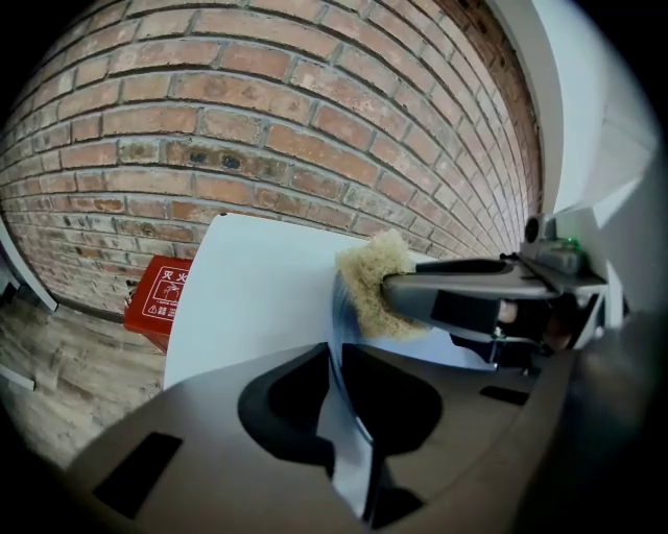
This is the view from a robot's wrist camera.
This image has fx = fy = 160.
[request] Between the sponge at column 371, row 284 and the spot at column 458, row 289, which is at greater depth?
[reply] The sponge at column 371, row 284
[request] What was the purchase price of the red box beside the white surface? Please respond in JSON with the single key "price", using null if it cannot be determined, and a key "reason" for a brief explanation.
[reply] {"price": null, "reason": "The purchase price cannot be determined from the photo."}
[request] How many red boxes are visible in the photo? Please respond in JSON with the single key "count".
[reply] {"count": 1}
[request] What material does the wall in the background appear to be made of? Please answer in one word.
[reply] Brick
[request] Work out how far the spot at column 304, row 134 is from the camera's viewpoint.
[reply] Approximately 22.8 cm
